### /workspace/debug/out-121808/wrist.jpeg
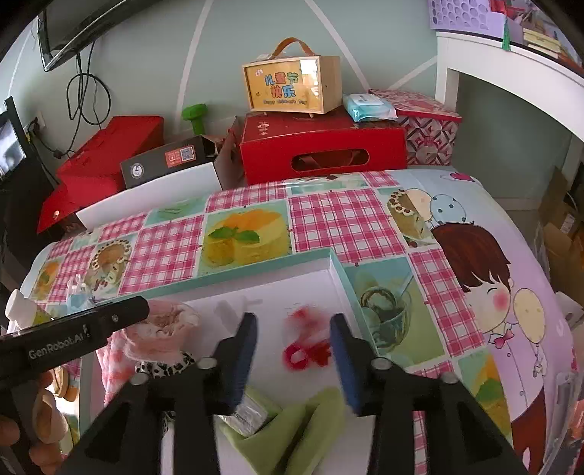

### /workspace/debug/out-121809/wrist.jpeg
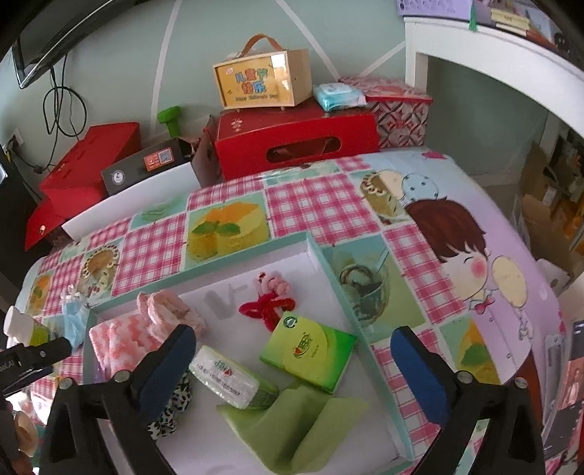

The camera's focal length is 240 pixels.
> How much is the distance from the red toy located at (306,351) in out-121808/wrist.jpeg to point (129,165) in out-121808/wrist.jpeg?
about 45 cm
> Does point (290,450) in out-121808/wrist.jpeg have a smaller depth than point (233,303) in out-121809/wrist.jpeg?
yes
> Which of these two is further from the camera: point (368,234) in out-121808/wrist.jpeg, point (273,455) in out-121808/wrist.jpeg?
point (368,234) in out-121808/wrist.jpeg
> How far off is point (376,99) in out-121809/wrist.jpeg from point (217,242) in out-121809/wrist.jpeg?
about 45 cm
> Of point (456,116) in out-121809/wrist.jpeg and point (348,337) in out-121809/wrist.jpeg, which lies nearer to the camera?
point (348,337) in out-121809/wrist.jpeg
